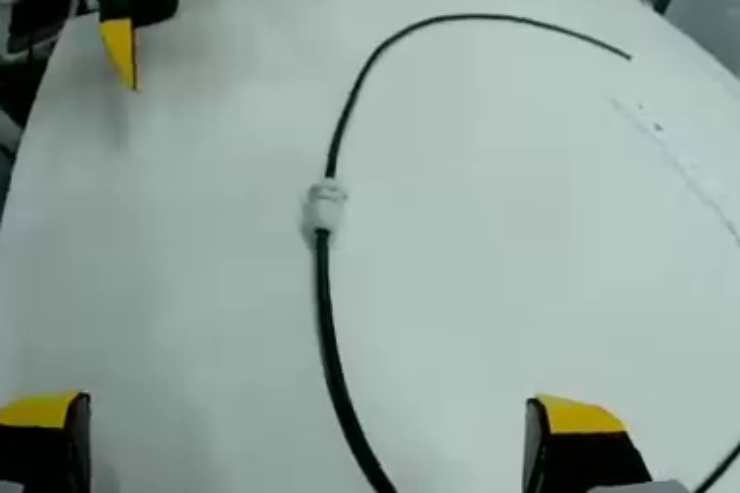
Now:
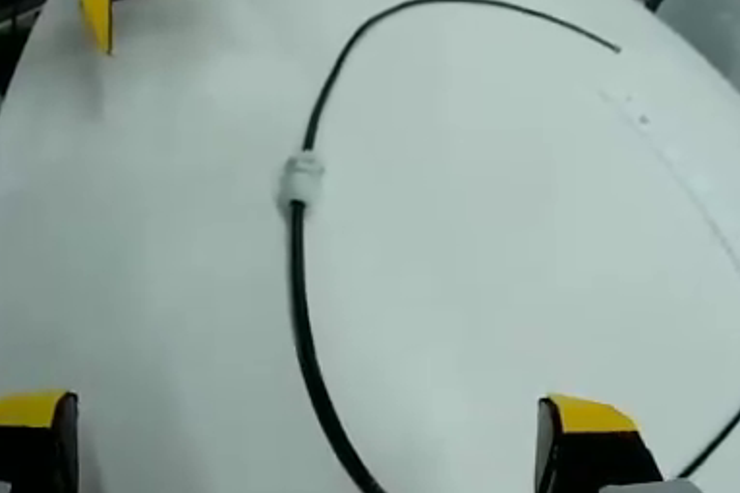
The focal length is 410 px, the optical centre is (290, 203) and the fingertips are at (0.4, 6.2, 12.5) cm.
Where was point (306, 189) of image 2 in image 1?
[330, 216]
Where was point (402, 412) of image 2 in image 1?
[427, 431]
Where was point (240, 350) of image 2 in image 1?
[268, 375]
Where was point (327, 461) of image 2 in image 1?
[353, 476]
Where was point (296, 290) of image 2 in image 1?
[323, 318]
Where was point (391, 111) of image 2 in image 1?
[410, 133]
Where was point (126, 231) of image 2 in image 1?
[152, 260]
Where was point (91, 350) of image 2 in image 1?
[116, 369]
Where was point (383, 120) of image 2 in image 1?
[402, 143]
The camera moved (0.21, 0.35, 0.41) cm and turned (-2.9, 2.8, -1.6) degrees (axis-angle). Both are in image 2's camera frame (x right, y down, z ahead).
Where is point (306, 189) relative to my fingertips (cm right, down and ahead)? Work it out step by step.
Match in image 1: (330, 216)
Lens distortion: small
Without the rotation = (330, 216) rotated by (2.9, -2.8, 1.6) degrees = (310, 196)
Parallax in y = 196 - 189 = 7 px, too small to triangulate
Estimated depth ≈ 22.3 cm
Right of the camera = (x - centre x) · depth / focal length = (306 - 290) · 22.3 / 410 = 0.9 cm
Down from the camera = (y - centre y) · depth / focal length = (189 - 203) · 22.3 / 410 = -0.8 cm
From the fingertips = (right, down, depth) - fingertips = (0.9, -0.8, 22.3) - (0.4, 6.2, 12.5) = (0.5, -7.0, 9.8) cm
If I closed now, would that point be between the fingertips? no
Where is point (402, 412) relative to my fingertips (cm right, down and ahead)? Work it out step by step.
Match in image 1: (427, 431)
Lens distortion: too large to triangulate
Estimated depth ≈ 16.1 cm
Right of the camera ≈ 5.0 cm
Down from the camera ≈ 9.3 cm
From the fingertips = (right, down, depth) - fingertips = (5.0, 9.3, 16.1) - (0.4, 6.2, 12.5) = (4.6, 3.1, 3.6) cm
If I closed now, would that point be between the fingertips? no
